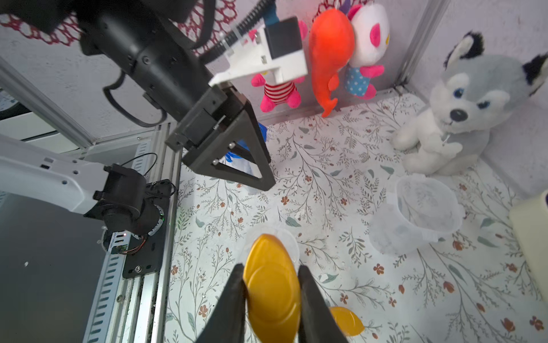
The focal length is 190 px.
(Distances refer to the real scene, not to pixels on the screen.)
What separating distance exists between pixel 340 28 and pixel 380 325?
51.9cm

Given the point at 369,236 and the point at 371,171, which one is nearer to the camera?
the point at 369,236

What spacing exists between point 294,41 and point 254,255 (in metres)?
0.159

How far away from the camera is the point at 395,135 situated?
464 mm

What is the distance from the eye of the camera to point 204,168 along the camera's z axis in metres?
0.162

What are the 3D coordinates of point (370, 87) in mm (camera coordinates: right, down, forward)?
(272, -206, 528)

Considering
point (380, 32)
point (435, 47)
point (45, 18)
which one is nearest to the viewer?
point (45, 18)

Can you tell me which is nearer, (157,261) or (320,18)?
(157,261)

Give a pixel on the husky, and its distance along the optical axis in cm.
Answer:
[450,119], 31.1 cm

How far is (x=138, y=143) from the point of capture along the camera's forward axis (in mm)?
581

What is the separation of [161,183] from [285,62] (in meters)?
0.440

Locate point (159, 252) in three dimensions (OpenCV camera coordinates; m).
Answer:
(-0.226, 0.159, 0.385)

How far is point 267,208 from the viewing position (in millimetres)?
424

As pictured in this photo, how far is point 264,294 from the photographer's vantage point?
80 mm

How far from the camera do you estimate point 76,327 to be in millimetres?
336

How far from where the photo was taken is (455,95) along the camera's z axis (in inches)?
11.97

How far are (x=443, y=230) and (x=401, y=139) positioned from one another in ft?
0.860

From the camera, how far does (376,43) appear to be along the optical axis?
417 millimetres
